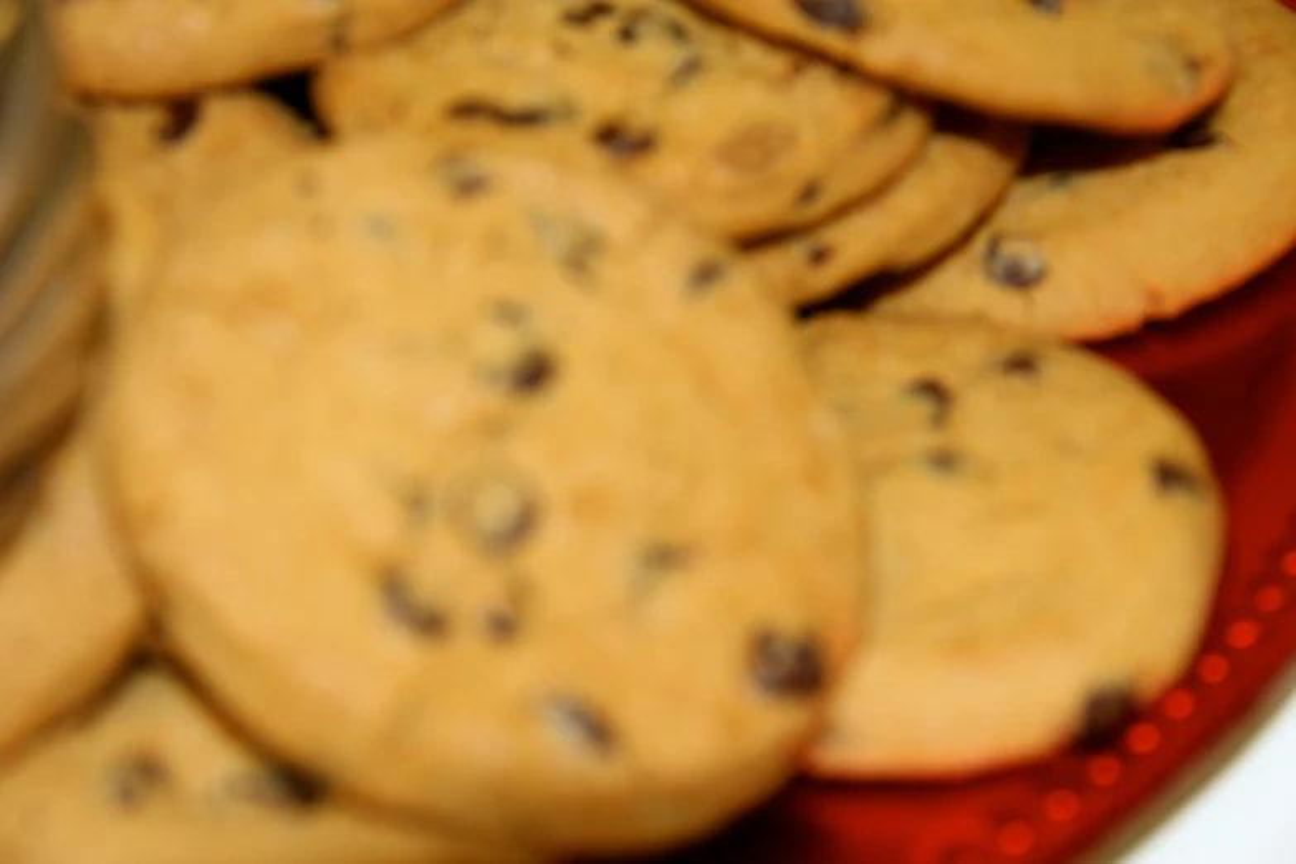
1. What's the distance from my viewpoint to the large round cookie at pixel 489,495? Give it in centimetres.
Somewhere near 22.9 centimetres.
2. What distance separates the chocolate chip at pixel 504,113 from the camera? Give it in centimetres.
Estimated at 26.7 centimetres.
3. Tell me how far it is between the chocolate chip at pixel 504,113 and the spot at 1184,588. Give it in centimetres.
They're about 8.8 centimetres apart.
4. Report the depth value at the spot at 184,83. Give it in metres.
0.264 metres.
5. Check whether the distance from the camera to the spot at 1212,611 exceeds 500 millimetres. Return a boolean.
False
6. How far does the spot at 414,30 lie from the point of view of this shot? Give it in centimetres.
Its depth is about 27.4 centimetres.
